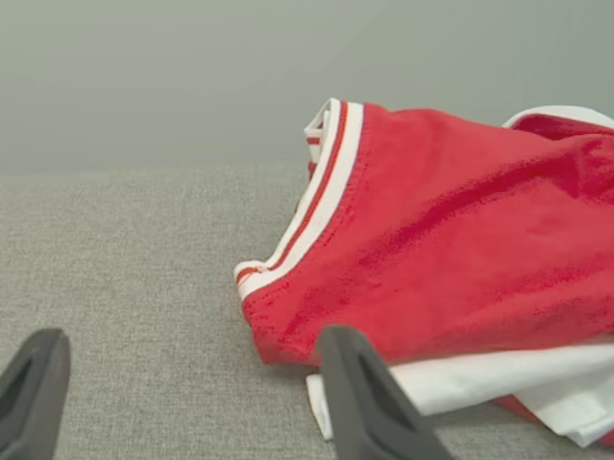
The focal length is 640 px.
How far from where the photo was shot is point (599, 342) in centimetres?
22.6

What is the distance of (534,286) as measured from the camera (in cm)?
23.8

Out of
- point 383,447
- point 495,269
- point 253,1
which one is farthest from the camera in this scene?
point 253,1

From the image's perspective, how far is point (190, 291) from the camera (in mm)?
274

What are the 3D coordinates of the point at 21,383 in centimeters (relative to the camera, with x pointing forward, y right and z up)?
(8.2, -3.9, -2.1)

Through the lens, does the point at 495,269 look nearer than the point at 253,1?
Yes

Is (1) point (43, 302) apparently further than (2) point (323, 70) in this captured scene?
No

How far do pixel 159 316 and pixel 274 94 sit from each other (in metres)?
0.456

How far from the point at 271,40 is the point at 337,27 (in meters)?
0.063

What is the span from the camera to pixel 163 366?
23.5 cm

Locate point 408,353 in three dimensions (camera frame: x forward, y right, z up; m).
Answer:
(0.231, 0.035, -0.044)

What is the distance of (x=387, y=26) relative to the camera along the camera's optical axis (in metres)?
0.655

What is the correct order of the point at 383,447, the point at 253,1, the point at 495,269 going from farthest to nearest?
the point at 253,1, the point at 495,269, the point at 383,447

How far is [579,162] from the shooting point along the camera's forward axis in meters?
0.280

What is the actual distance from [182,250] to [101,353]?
0.076 m

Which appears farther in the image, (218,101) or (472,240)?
(218,101)

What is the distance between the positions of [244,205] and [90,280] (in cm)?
9.5

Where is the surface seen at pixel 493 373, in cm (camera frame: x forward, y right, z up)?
(22.5, 6.1, -4.8)

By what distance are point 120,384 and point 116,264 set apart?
0.079m

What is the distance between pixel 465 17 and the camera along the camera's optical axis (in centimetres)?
65.6

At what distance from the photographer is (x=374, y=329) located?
233 millimetres

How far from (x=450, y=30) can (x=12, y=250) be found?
49.8 centimetres

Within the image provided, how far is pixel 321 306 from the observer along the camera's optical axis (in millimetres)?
239
